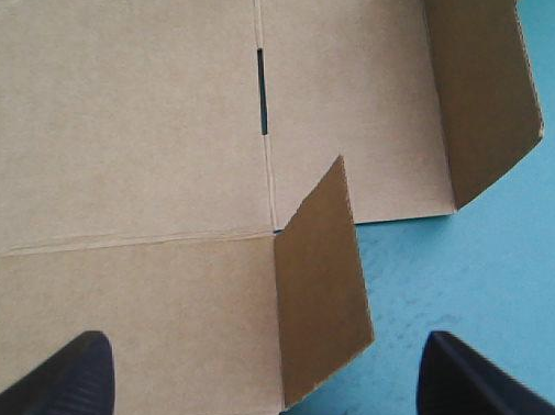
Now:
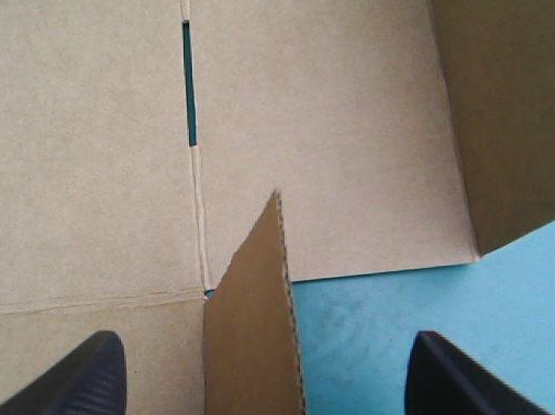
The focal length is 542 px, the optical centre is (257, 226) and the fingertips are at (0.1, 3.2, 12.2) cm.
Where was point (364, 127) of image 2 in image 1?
[383, 124]
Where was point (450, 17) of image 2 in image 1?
[442, 54]
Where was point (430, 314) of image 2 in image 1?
[423, 248]
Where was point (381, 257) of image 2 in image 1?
[392, 210]
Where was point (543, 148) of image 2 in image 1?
[492, 135]
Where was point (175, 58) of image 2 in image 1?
[252, 74]
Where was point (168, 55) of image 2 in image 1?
[247, 72]
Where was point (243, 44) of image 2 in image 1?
[300, 66]
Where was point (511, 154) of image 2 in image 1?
[476, 140]
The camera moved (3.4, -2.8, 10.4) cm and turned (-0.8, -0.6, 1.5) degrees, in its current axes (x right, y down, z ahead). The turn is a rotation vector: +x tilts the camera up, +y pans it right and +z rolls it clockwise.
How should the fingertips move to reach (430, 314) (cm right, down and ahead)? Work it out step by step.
Same point in image 1: (423, 248)
Lens distortion: small
Without the rotation = (423, 248) rotated by (0.8, 0.6, -1.5) degrees = (430, 236)
Shift in y = 236 - 314 = -78 px
Pixels from centre = 236 - 226 = 10 px
Depth = (focal length * move down - pixels from centre * move ahead) / shift = (542 * (-2.8) - 10 * 10.4) / (-78) = (-1517.6 - 104) / (-78) = -1621.6 / (-78) = 20.8 cm
Right of the camera = (x - centre x) * depth / focal length = (430 - 257) * 20.8 / 542 = 6.6 cm
Down from the camera = (y - centre y) * depth / focal length = (314 - 226) * 20.8 / 542 = 3.4 cm
From the fingertips = (right, down, depth) - fingertips = (6.6, 3.4, 20.8) - (0.1, 3.2, 12.2) = (6.5, 0.2, 8.6) cm
Between the fingers? no
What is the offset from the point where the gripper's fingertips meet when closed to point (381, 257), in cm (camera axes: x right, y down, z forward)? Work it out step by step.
Same point in image 1: (392, 210)
Lens distortion: small
Without the rotation = (392, 210) rotated by (0.8, 0.6, -1.5) degrees = (398, 199)
Shift in y = 199 - 257 = -58 px
Pixels from centre = 199 - 226 = -27 px
Depth = (focal length * move down - pixels from centre * move ahead) / shift = (542 * (-2.8) - (-27) * 10.4) / (-58) = (-1517.6 - (-280.8)) / (-58) = -1236.8 / (-58) = 21.3 cm
Right of the camera = (x - centre x) * depth / focal length = (381 - 257) * 21.3 / 542 = 4.9 cm
Down from the camera = (y - centre y) * depth / focal length = (257 - 226) * 21.3 / 542 = 1.2 cm
From the fingertips = (right, down, depth) - fingertips = (4.9, 1.2, 21.3) - (0.1, 3.2, 12.2) = (4.8, -2.0, 9.1) cm
Between the fingers? no
